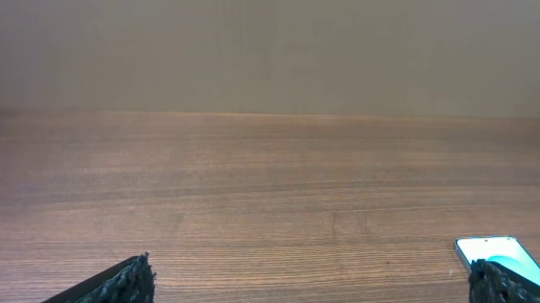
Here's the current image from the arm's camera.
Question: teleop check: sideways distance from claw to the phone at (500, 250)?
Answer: Maybe 18.6 cm to the right.

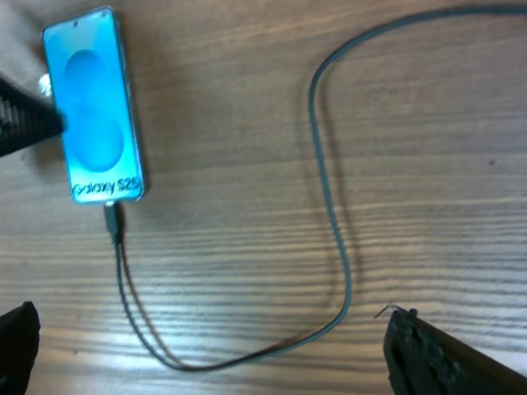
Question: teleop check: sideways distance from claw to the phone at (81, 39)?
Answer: Maybe 10.3 cm to the left.

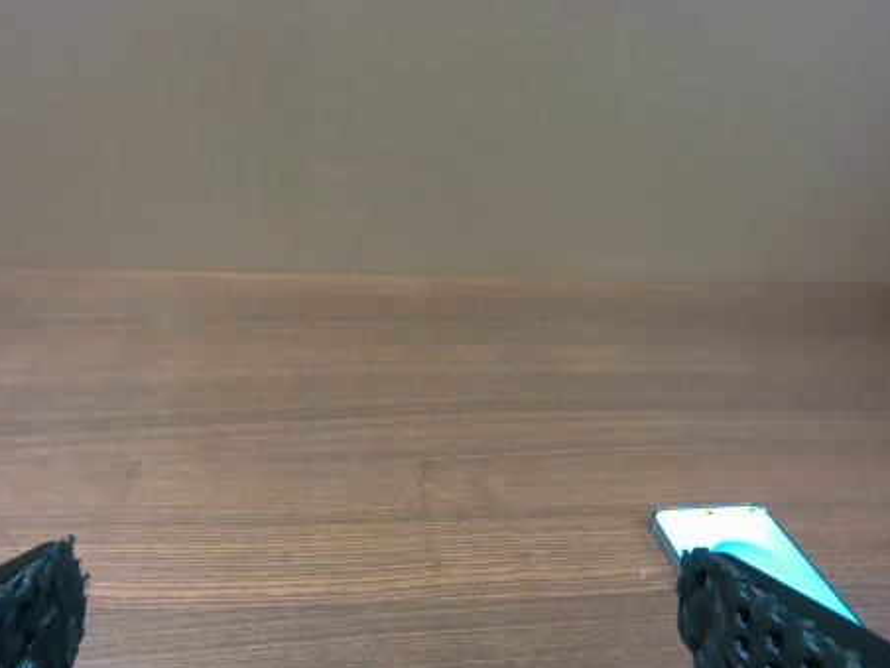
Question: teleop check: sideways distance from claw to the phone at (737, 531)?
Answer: Maybe 18.6 cm to the right.

